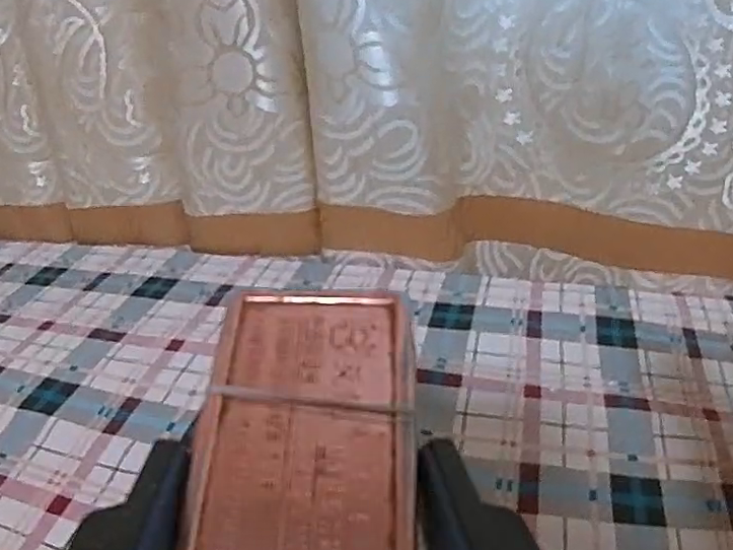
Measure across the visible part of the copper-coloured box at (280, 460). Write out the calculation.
Physical size ≈ 4.1 cm
Edges: (193, 460), (414, 460)
Apparent size = 414 − 193 = 221 px
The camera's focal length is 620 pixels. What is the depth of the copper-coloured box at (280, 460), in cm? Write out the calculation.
Depth = focal length × physical size ÷ apparent size = 620 × 4.1 ÷ 221 = 11.5 cm
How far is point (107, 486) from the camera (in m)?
0.220
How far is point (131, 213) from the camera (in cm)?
39.9
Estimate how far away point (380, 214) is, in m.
0.344
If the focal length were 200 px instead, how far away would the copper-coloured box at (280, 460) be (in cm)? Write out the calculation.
Depth = focal length × physical size ÷ apparent size = 200 × 4.1 ÷ 221 = 3.7 cm
